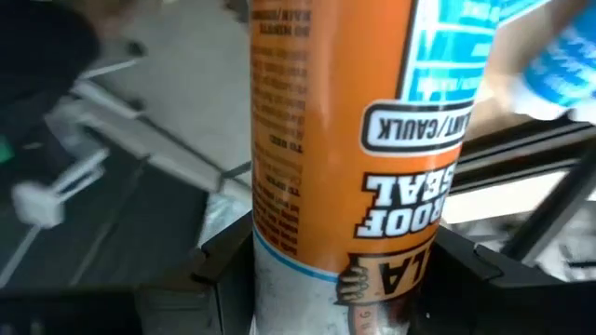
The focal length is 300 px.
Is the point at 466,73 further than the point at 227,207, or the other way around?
the point at 227,207

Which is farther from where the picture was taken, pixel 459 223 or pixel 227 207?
pixel 227 207

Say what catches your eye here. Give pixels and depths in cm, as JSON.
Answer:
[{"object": "orange sealant tube", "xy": [335, 140], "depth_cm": 5.4}]

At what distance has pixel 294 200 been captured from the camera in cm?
6.1

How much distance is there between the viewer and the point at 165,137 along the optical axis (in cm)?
183.4

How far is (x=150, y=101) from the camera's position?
1.598 meters

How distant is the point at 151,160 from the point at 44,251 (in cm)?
76.8

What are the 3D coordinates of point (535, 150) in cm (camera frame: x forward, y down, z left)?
(30.7, -1.7, -24.1)

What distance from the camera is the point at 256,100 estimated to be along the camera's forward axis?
64mm

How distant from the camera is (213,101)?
1532mm

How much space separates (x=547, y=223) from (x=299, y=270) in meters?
0.277

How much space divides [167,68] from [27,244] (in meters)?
1.089

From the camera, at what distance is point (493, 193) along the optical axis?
37.4cm

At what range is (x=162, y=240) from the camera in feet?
6.074

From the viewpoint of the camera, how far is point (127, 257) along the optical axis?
5.583ft

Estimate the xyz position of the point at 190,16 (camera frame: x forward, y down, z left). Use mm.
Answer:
(1164, -591, 440)

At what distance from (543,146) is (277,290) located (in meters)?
0.342

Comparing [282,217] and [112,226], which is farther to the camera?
[112,226]
